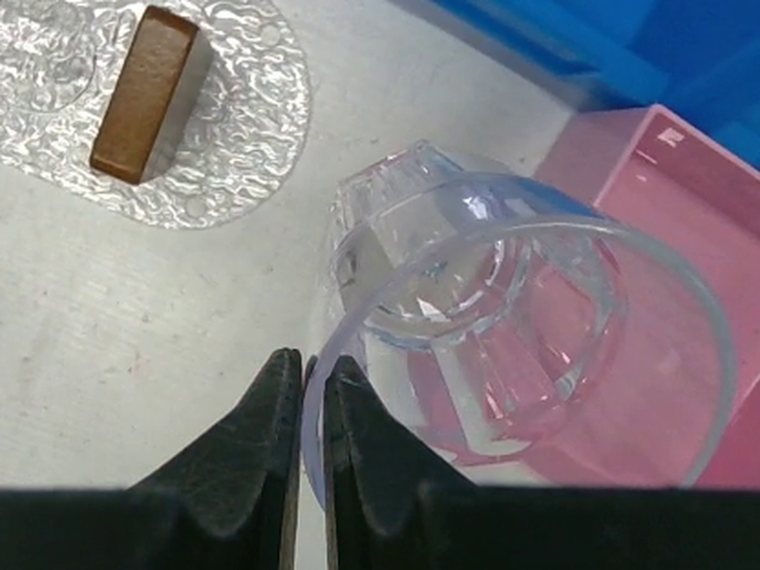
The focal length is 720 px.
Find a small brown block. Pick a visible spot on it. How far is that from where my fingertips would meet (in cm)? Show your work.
Where the fingertips would meet: pixel (310, 367), depth ≈ 14.9 cm
Small brown block: pixel (165, 70), depth ≈ 23.9 cm
Forward = object depth - fingertip depth = 23.9 - 14.9 = 9.0 cm
Right of the fingertips ≈ -5.0 cm
Down from the fingertips ≈ -8.8 cm
Total distance = √(forward² + right² + down²) = √(9.0² + (-5.0)² + (-8.8)²) = 13.5 cm
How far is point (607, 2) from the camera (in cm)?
32.3
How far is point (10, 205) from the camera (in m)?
0.32
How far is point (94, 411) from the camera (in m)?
0.35
